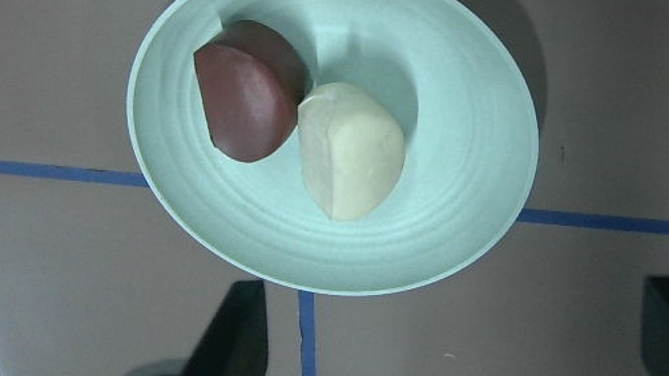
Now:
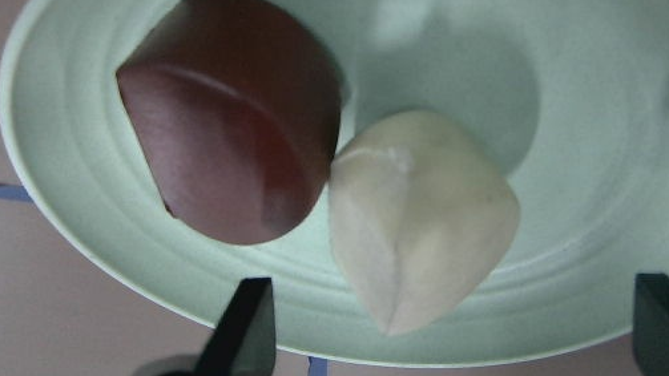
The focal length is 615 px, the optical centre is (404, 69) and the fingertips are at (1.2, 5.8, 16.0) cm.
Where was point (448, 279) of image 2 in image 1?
[358, 164]
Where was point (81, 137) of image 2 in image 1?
[163, 118]
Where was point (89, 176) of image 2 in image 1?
[164, 144]
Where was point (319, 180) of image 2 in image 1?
[292, 114]
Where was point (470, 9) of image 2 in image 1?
[369, 28]
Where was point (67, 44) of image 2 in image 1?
[165, 56]
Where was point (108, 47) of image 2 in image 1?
[184, 59]
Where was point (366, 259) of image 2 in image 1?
[317, 161]
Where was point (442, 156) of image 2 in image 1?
[352, 95]
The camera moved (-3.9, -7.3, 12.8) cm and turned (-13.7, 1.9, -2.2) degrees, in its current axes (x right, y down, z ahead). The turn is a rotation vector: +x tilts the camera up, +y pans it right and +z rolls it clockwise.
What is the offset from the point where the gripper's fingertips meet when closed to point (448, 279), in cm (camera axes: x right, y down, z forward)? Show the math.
Match in image 1: (358, 164)
Lens distortion: small
Without the rotation = (358, 164) rotated by (13.7, -1.9, 2.2) degrees = (337, 14)
Shift in y = 14 − 279 = -265 px
Pixels from centre = 14 − 69 = -55 px
Depth = (focal length × move down − pixels from centre × move ahead) / shift = (615 × (-7.3) − (-55) × 12.8) / (-265) = (-4489.5 − (-704)) / (-265) = -3785.5 / (-265) = 14.3 cm
Right of the camera = (x − centre x) × depth / focal length = (448 − 404) × 14.3 / 615 = 1.0 cm
Down from the camera = (y − centre y) × depth / focal length = (279 − 69) × 14.3 / 615 = 4.9 cm
Offset = (right, down, depth) − fingertips = (1.0, 4.9, 14.3) − (1.2, 5.8, 16.0) = (-0.2, -0.9, -1.7) cm
Would closing now pinch that exact spot? maybe
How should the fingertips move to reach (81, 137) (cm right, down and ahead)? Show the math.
Match in image 1: (163, 118)
Lens distortion: small
Without the rotation = (163, 118) rotated by (13.7, -1.9, 2.2) degrees = (137, -40)
Shift in y = -40 − 137 = -177 px
Pixels from centre = -40 − 69 = -109 px
Depth = (focal length × move down − pixels from centre × move ahead) / shift = (615 × (-7.3) − (-109) × 12.8) / (-177) = (-4489.5 − (-1395.2)) / (-177) = -3094.3 / (-177) = 17.5 cm
Right of the camera = (x − centre x) × depth / focal length = (81 − 404) × 17.5 / 615 = -9.2 cm
Down from the camera = (y − centre y) × depth / focal length = (137 − 69) × 17.5 / 615 = 1.9 cm
Offset = (right, down, depth) − fingertips = (-9.2, 1.9, 17.5) − (1.2, 5.8, 16.0) = (-10.4, -3.9, 1.5) cm
Would closing now pinch that exact spot? no
